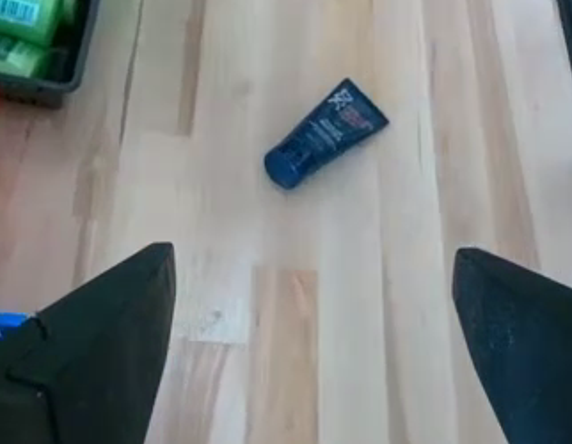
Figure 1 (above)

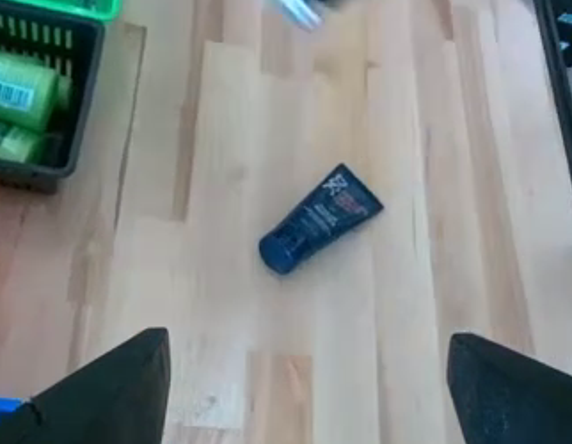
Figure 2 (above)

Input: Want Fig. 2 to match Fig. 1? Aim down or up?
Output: down
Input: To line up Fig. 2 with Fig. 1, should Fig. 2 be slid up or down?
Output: up
